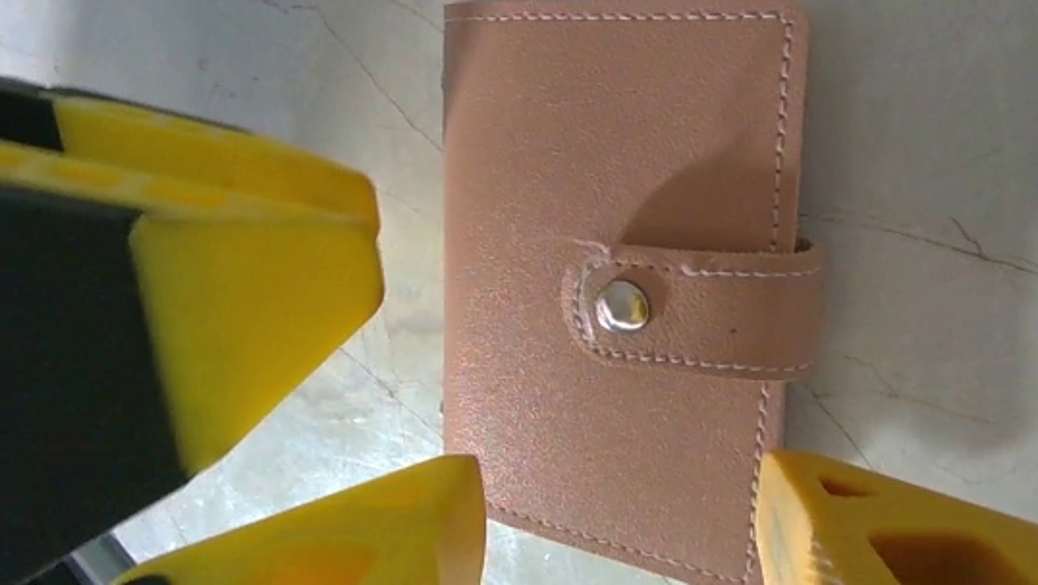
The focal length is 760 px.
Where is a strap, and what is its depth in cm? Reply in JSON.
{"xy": [728, 313], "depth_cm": 12.5}
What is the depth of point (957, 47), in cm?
12.2
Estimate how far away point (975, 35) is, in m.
0.120
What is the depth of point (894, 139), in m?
0.129
